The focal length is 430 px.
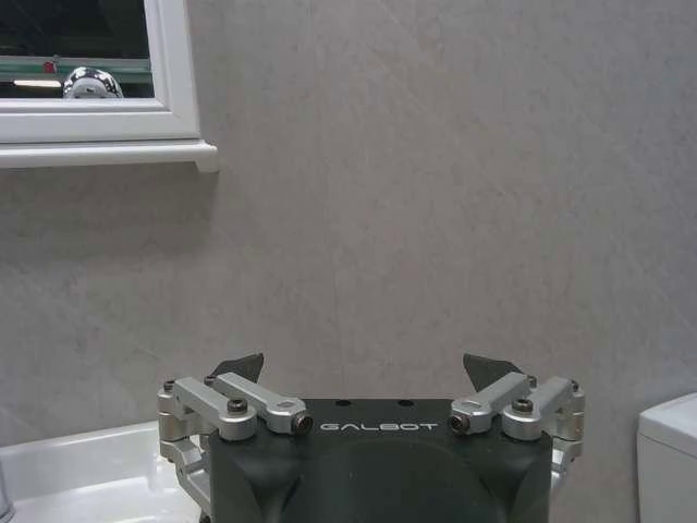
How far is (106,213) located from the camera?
588mm

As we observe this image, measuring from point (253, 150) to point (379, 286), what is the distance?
289mm

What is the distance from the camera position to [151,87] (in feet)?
1.730

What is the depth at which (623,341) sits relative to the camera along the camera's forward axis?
0.834 metres

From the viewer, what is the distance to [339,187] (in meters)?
0.671

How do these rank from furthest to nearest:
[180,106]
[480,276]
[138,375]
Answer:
[480,276]
[138,375]
[180,106]

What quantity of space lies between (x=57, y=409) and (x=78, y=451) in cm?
6.7

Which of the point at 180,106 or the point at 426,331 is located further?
the point at 426,331

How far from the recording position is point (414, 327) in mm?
716

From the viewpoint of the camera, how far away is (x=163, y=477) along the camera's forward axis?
567 millimetres

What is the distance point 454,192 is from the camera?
72.3 centimetres

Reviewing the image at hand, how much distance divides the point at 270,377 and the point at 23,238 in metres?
0.391

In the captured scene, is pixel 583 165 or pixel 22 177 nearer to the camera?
pixel 22 177

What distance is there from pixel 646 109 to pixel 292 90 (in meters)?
0.692

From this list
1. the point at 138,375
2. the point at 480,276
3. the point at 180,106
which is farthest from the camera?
the point at 480,276

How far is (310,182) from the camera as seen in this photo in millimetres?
659

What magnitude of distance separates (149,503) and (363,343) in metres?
0.365

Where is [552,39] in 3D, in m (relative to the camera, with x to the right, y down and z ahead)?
(0.378, -0.405, 0.759)

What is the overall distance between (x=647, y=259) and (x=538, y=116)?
0.372 meters

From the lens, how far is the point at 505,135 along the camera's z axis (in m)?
0.744

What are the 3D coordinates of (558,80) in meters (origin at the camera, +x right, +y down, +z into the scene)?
(0.391, -0.335, 0.766)

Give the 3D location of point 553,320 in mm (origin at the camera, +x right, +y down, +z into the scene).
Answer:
(393, 106, 789)
